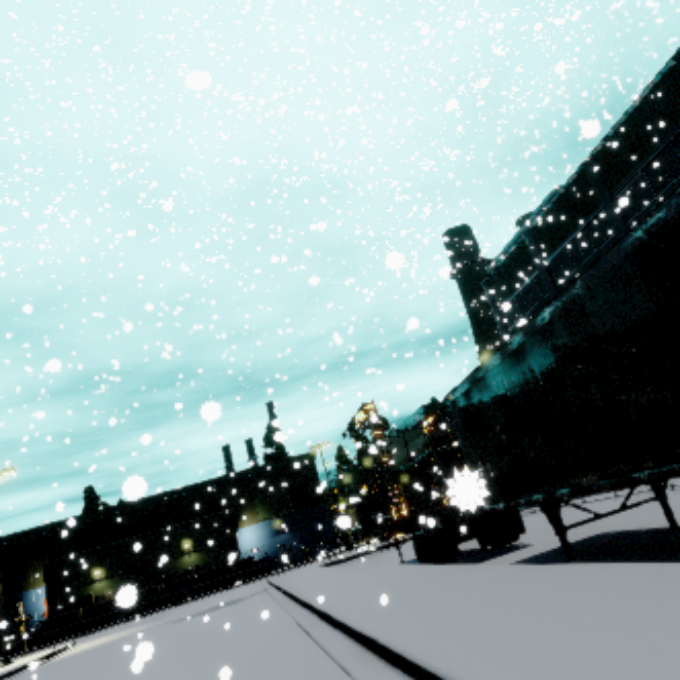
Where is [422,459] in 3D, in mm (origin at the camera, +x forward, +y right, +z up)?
(68494, 8591, -11598)

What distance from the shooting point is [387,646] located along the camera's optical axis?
7.40m

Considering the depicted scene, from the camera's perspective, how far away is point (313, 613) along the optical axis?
15.5 meters

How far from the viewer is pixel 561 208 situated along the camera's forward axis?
36.0 m

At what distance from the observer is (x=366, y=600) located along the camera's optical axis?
498 inches

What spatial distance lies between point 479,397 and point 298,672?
6873 millimetres

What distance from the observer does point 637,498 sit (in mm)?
18375

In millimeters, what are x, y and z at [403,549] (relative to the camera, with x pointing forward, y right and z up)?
(37277, 3603, -11108)

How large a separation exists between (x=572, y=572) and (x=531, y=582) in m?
0.55

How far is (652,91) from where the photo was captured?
27.1 meters

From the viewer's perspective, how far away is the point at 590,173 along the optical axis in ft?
106

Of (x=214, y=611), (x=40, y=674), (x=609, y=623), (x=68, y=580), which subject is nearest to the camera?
(x=609, y=623)

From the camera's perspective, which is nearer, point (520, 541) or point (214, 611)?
point (520, 541)

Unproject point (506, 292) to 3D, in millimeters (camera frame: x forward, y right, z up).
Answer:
(44943, 11626, 3550)

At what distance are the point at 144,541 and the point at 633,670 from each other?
65539 millimetres

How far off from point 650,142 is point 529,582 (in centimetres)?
2557

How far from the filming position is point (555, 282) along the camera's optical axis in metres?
38.6

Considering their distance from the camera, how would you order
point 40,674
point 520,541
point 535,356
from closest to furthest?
point 535,356, point 520,541, point 40,674

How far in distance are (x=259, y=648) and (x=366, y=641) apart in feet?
16.8

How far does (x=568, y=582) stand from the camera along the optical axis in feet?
25.4

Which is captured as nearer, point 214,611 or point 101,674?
point 101,674

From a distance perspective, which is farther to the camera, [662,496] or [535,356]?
[662,496]

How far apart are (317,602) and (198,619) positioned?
1647cm
